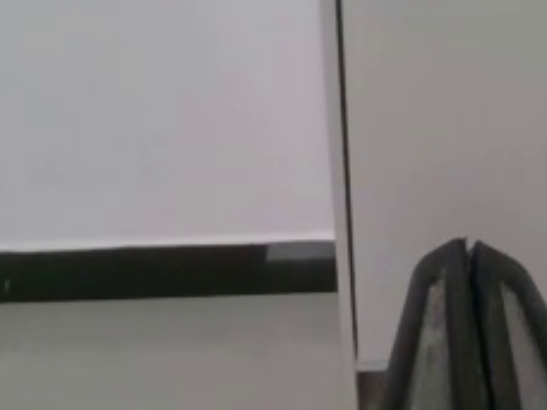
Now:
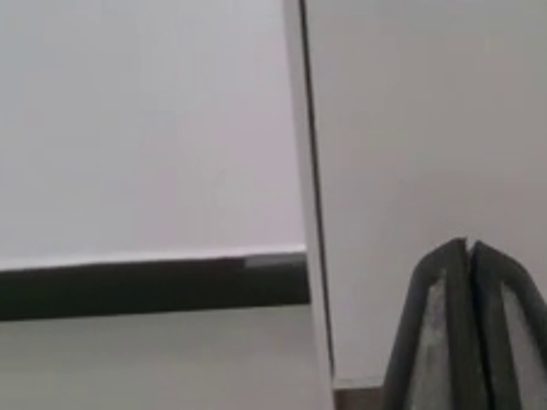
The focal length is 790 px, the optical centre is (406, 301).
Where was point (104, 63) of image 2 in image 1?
[139, 51]
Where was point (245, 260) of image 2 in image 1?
[270, 247]
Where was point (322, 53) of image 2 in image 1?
[353, 41]
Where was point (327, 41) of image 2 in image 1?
[358, 30]
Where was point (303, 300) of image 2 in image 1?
[328, 286]
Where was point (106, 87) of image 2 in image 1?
[140, 74]
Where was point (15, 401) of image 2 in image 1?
[46, 379]
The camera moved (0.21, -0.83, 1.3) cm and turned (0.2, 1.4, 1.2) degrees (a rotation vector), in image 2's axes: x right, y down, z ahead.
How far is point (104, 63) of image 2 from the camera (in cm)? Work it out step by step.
In image 1: (139, 51)
Lens distortion: small
With the camera's turn undone = (139, 51) rotated by (-0.2, -1.4, -1.2) degrees = (112, 58)
Disparity in x = 112 − 104 = 8 px, too small to triangulate
Estimated depth ≈ 66.8 cm
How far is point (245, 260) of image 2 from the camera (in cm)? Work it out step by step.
In image 1: (270, 247)
Lens distortion: small
With the camera's turn undone = (270, 247) rotated by (-0.2, -1.4, -1.2) degrees = (249, 253)
Disparity in y = 253 − 260 = -7 px, too small to triangulate
Estimated depth ≈ 80.9 cm
